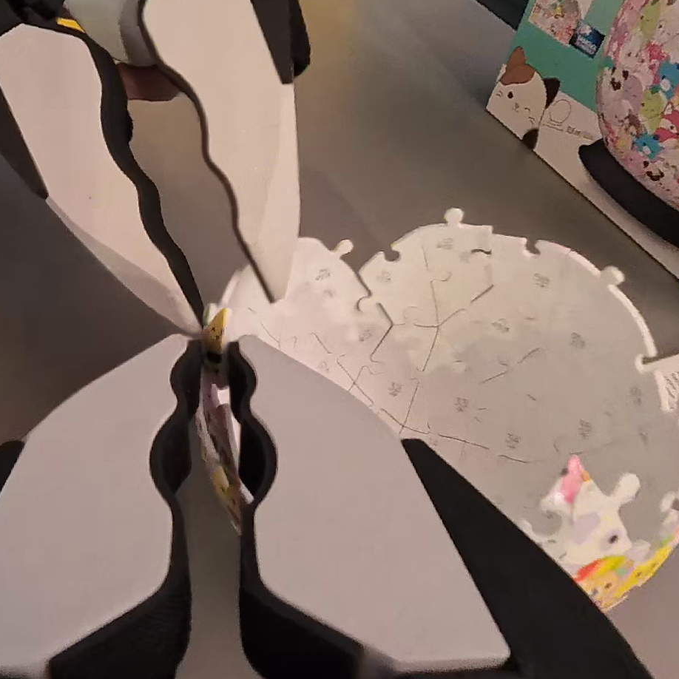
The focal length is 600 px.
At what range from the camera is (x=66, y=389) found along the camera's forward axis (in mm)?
235

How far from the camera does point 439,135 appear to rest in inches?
14.93

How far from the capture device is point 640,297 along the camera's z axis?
322 mm

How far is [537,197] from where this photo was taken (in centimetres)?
35.6

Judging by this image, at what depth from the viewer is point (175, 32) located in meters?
0.149

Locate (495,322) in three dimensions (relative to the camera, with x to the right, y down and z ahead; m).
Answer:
(0.047, -0.004, 0.210)

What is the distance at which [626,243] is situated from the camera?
0.344m

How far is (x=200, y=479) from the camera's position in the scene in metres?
0.224

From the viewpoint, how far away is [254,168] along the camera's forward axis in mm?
156

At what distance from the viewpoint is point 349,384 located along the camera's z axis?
0.721ft
